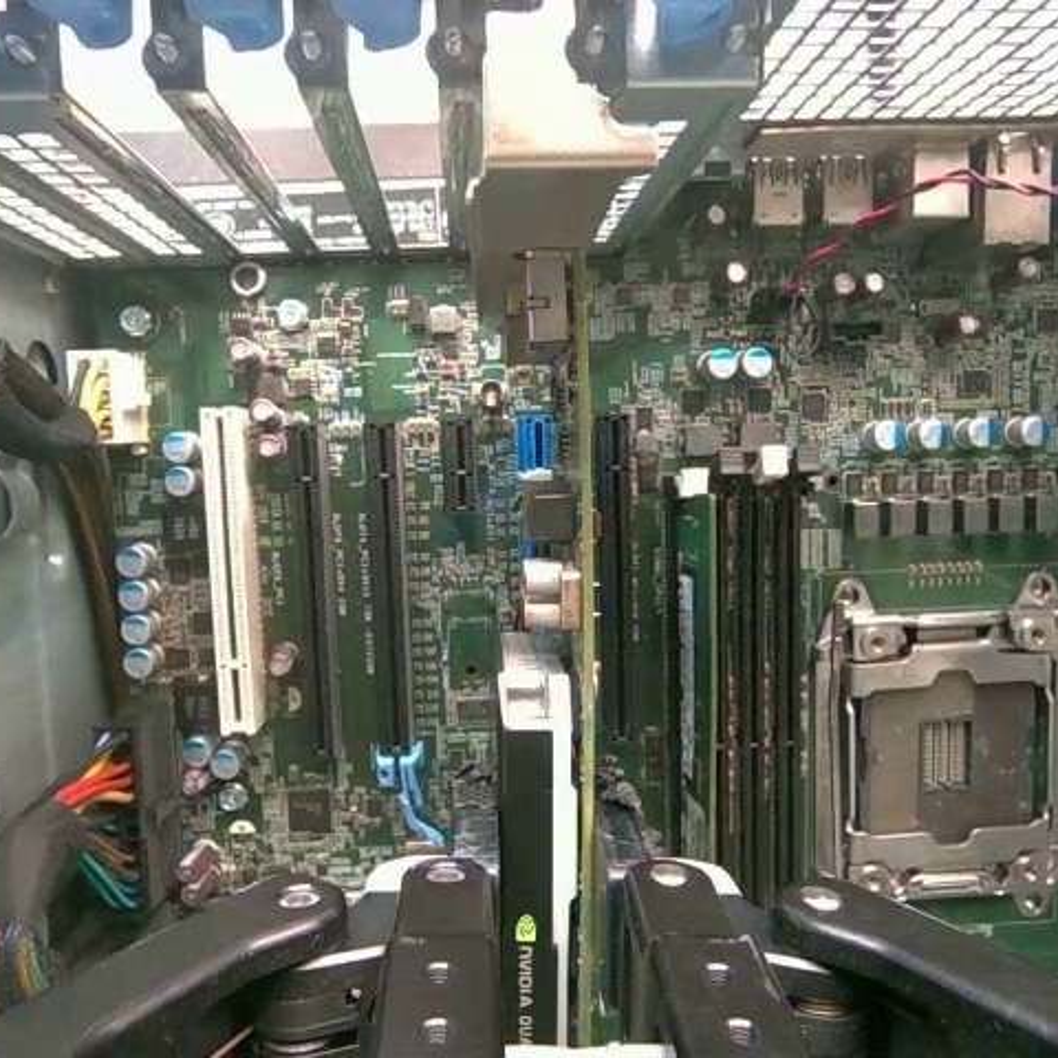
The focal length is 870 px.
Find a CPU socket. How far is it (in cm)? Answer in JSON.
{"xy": [944, 717], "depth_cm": 24.6}
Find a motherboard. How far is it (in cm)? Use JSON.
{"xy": [849, 463], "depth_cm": 24.1}
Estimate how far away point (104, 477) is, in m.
0.231
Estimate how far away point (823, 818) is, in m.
0.247
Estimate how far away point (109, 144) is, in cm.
14.4
